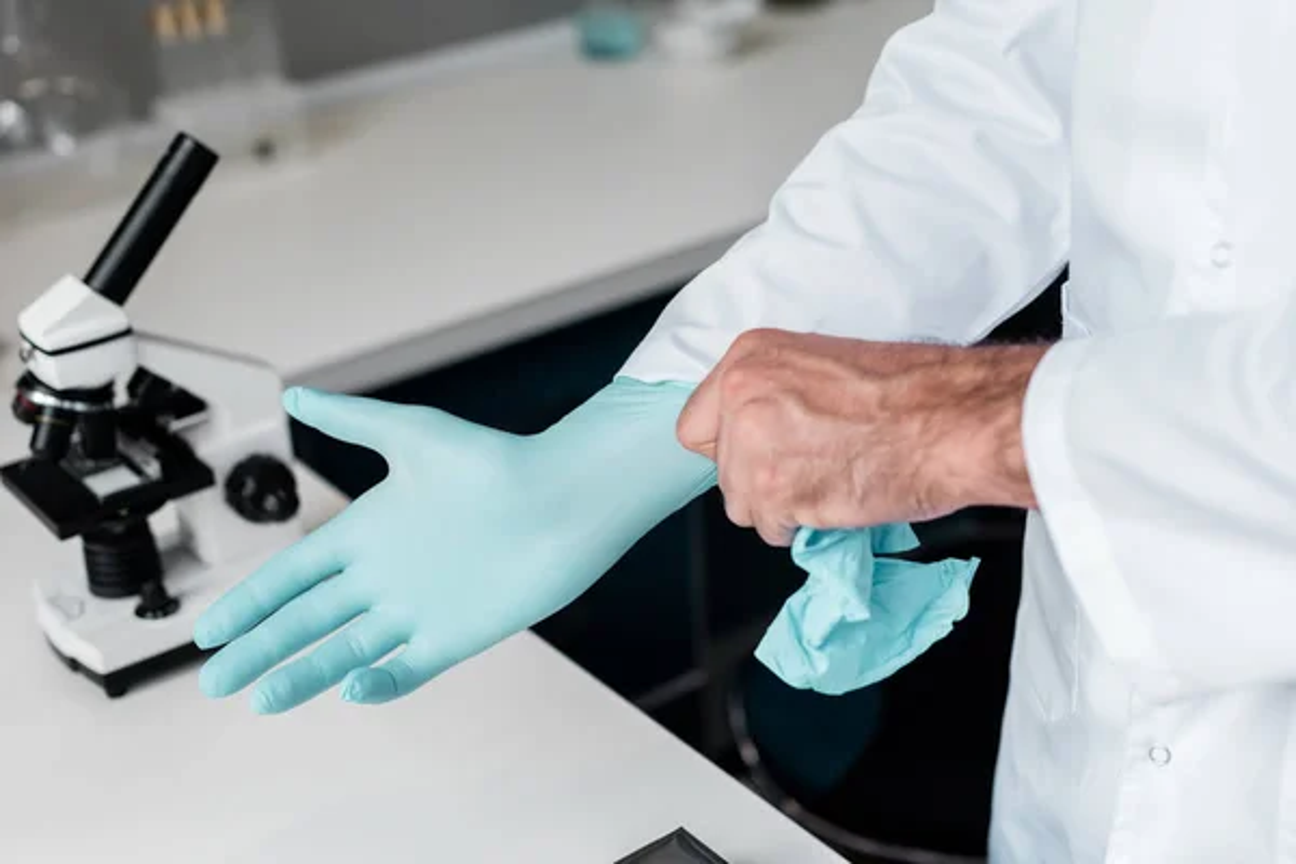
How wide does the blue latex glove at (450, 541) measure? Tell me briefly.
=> I'd put it at 0.12 meters.
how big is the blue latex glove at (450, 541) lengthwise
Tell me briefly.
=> It comes to about 0.25 meters.
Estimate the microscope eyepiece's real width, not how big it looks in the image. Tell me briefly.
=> 0.02 meters or so.
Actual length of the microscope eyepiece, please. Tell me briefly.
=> 0.08 meters or so.
